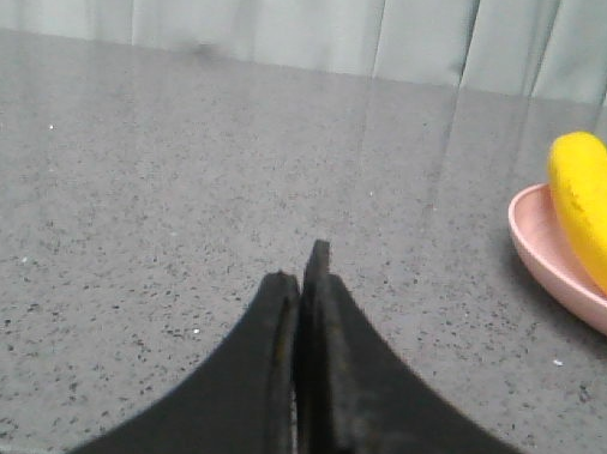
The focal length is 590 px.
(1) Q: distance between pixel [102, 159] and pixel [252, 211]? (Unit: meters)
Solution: Roughly 0.124 meters
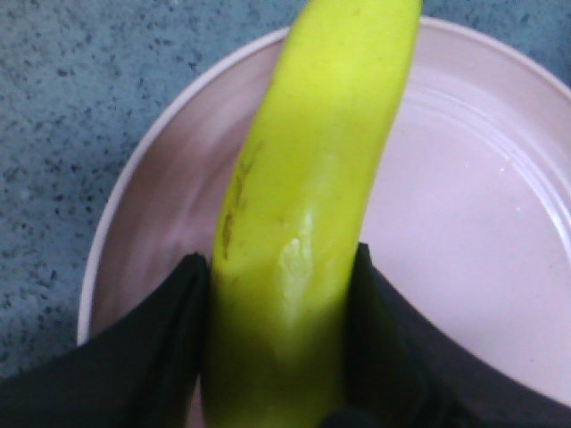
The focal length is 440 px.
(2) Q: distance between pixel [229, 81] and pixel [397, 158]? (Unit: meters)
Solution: Roughly 0.070 meters
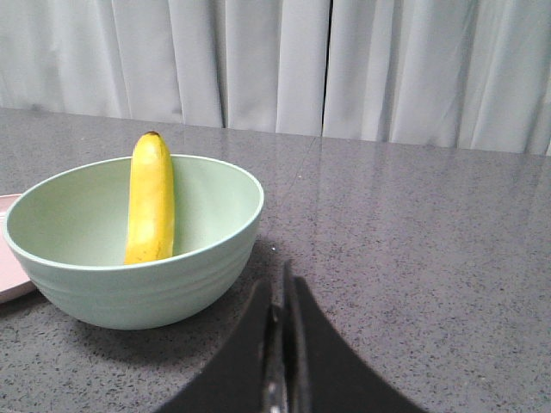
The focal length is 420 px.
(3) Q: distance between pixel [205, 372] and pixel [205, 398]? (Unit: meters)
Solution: Roughly 0.009 meters
